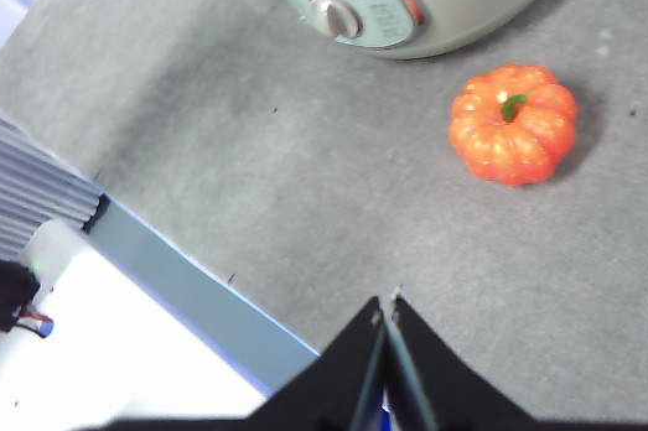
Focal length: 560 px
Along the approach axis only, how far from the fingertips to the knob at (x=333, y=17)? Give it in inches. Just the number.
11.8
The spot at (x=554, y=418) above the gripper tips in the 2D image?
no
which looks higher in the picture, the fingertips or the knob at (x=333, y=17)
the knob at (x=333, y=17)
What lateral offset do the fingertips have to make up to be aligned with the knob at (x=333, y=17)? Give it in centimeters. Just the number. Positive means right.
-3.6
